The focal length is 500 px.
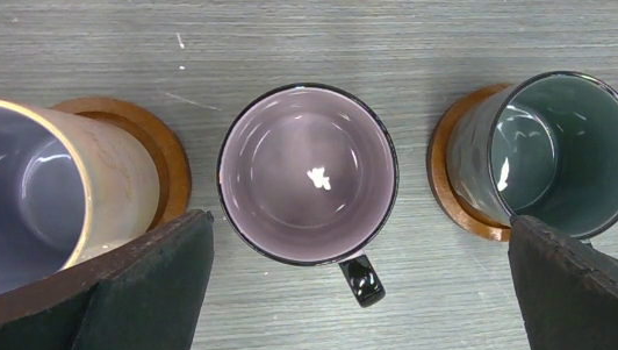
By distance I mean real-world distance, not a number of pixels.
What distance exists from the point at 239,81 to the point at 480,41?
0.556 feet

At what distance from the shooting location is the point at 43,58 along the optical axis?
334 millimetres

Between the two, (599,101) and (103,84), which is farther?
(103,84)

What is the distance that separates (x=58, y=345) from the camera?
8.1 cm

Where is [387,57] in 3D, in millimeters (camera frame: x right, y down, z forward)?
(55, -81, 340)

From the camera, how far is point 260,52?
33.8 cm

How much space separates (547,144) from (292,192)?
7.15 inches

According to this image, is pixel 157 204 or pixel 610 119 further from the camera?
pixel 157 204

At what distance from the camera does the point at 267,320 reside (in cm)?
34.1

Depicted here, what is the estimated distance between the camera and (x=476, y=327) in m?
0.345

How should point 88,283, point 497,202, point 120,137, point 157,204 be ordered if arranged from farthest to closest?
point 157,204 → point 120,137 → point 497,202 → point 88,283

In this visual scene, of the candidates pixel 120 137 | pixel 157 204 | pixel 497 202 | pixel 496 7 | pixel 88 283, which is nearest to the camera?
pixel 88 283

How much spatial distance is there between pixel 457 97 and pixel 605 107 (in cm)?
10.3

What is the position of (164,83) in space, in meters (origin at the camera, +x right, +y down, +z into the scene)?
(-0.092, -0.060, 0.337)

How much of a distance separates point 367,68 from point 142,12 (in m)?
0.151

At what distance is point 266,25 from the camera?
13.28 inches

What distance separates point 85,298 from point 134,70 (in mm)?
273

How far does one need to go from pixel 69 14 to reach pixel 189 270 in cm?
26.4

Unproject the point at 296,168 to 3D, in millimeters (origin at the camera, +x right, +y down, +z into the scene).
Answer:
(-7, -5, 336)

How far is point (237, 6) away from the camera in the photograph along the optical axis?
1.105 ft

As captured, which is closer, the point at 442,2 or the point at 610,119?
the point at 610,119

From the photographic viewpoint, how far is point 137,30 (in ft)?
1.100

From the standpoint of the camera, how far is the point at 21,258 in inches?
11.52
